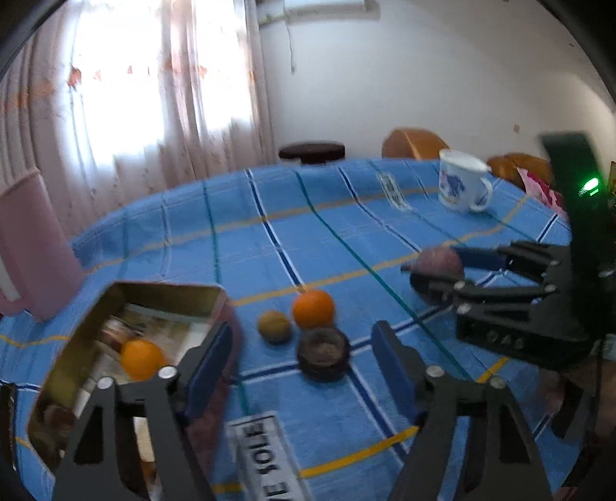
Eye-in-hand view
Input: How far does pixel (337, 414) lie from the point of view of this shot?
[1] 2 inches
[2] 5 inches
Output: [2]
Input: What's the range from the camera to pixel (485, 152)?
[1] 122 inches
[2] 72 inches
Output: [2]
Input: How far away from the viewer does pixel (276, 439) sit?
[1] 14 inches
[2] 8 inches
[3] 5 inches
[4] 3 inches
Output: [3]
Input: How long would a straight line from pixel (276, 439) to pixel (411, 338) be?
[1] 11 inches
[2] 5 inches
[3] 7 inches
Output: [2]
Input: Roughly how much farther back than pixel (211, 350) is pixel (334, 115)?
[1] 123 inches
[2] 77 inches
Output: [2]
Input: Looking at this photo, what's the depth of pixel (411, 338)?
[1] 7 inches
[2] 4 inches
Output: [1]
